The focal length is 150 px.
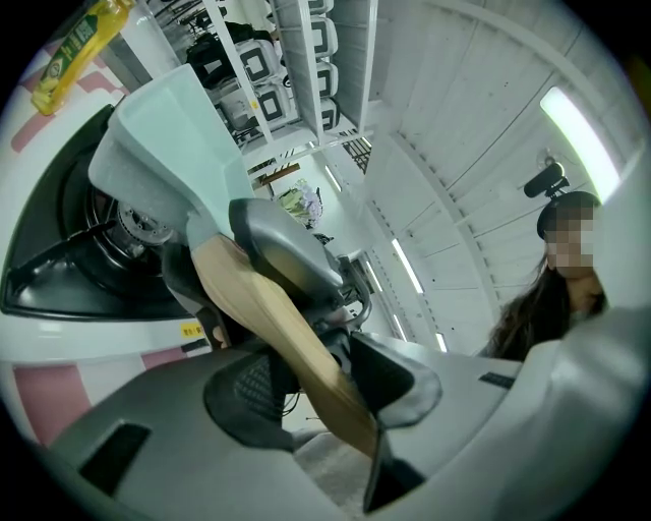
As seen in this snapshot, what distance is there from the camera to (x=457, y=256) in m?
1.924

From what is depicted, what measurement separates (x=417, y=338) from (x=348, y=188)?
213.16 inches

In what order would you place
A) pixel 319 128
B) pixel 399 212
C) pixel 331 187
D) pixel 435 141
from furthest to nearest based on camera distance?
pixel 331 187
pixel 399 212
pixel 435 141
pixel 319 128

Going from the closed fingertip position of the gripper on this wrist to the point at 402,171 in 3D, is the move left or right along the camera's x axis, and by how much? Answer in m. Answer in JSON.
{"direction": "right", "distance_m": 1.306}

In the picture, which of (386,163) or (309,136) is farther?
(386,163)

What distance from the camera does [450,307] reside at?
2443mm

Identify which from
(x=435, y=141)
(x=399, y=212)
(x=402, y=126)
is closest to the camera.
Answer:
(x=435, y=141)

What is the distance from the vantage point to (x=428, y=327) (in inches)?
129.04

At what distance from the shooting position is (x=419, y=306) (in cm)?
343.4

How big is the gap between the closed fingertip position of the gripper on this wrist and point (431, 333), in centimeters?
441.6

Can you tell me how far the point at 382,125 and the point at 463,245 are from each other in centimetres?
202.1

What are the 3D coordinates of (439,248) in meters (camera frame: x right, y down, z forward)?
(1.932, -0.209, 2.251)

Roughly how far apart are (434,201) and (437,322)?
9.008ft

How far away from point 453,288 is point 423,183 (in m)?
1.841

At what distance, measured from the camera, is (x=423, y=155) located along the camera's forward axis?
1.692m

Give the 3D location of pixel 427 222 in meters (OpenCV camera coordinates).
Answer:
(1.725, -0.657, 2.284)

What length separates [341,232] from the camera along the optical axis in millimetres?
4842

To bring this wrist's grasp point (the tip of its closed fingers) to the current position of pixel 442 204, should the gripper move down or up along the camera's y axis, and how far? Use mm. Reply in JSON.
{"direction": "up", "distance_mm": 797}

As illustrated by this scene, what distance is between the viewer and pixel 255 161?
1.531 m

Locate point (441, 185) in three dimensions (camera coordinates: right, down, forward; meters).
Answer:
(1.565, -1.017, 1.659)

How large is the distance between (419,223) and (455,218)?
90.7 centimetres

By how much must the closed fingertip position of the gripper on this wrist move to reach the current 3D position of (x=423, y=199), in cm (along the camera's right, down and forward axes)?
(156.8, -104.0, 202.8)

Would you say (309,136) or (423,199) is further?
(423,199)

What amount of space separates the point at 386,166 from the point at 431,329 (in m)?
3.837

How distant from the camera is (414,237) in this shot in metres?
2.831

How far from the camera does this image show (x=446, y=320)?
2.670 m

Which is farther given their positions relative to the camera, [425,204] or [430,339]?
[430,339]
